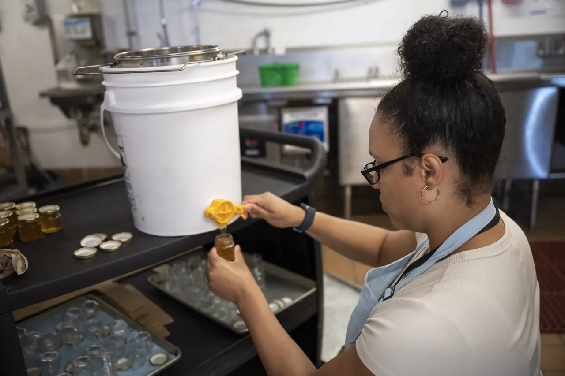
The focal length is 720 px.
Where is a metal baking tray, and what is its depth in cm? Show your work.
Location: (272, 291)
Opposite edges: (149, 283), (314, 287)
Apparent span = sqrt((314 - 149)^2 + (287 - 283)^2) = 165 px
True span ≈ 42.8 cm
Depth = focal length * true span / apparent span = 720 * 42.8 / 165 = 186.8 cm
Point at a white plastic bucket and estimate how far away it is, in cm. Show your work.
Location: (176, 143)
Opposite edges: (173, 66), (181, 234)
Apparent span = sqrt((181 - 173)^2 + (234 - 66)^2) = 168 px
True span ≈ 31.6 cm
Depth = focal length * true span / apparent span = 720 * 31.6 / 168 = 135.4 cm
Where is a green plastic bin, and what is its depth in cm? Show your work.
Location: (280, 74)
Opposite edges: (260, 75), (299, 73)
Apparent span = sqrt((299 - 260)^2 + (75 - 73)^2) = 39 px
True span ≈ 19.3 cm
Depth = focal length * true span / apparent span = 720 * 19.3 / 39 = 356.3 cm
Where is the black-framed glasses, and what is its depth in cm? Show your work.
Location: (377, 169)
Opposite edges: (362, 174), (446, 157)
Apparent span = sqrt((446 - 362)^2 + (174 - 157)^2) = 86 px
True span ≈ 15.9 cm
Depth = focal length * true span / apparent span = 720 * 15.9 / 86 = 133.1 cm
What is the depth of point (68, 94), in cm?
368.6
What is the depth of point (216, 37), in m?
3.962
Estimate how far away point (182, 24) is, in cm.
397.6
